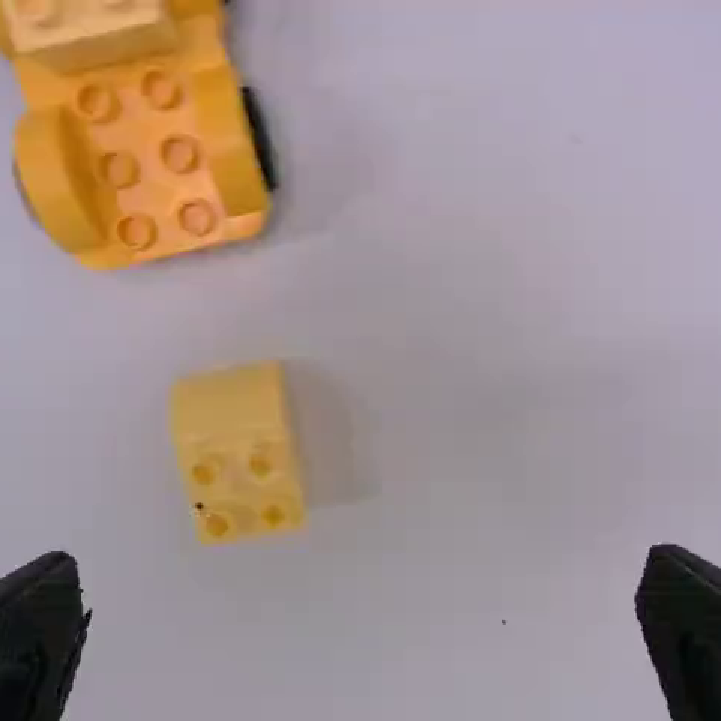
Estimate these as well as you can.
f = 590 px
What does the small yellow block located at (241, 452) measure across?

3.2 cm

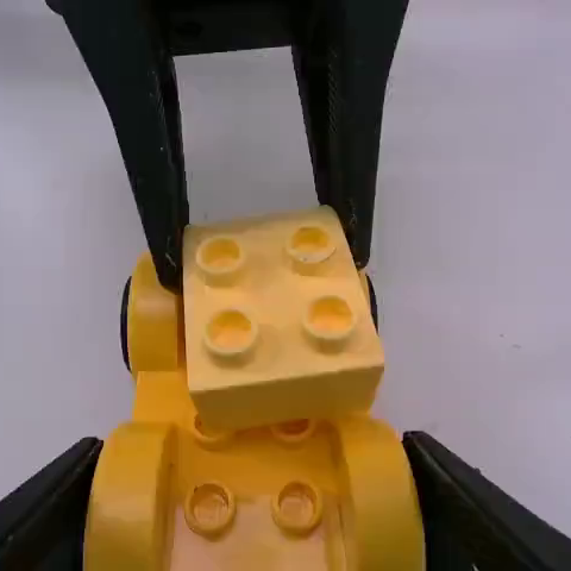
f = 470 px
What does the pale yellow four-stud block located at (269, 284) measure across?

3.3 cm

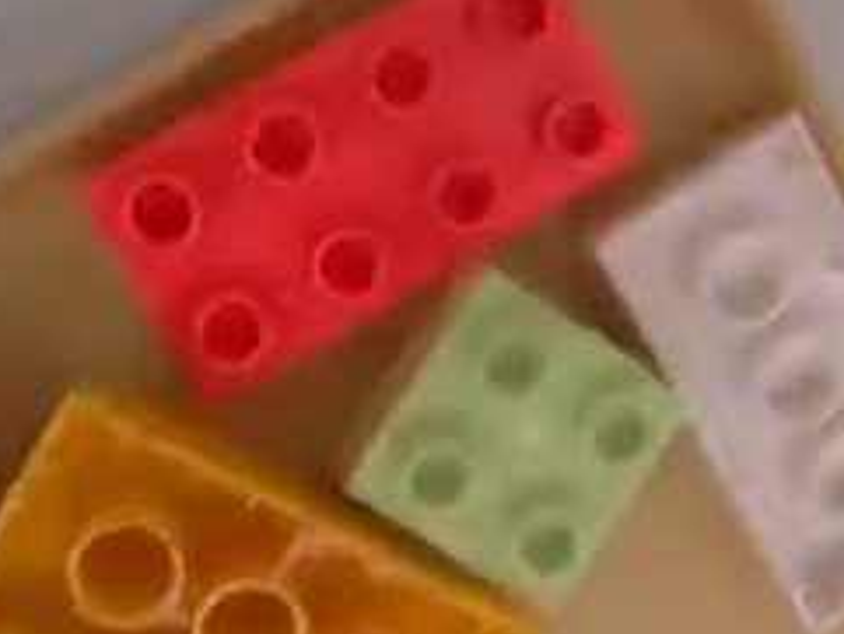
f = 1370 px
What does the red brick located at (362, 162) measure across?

3.1 cm

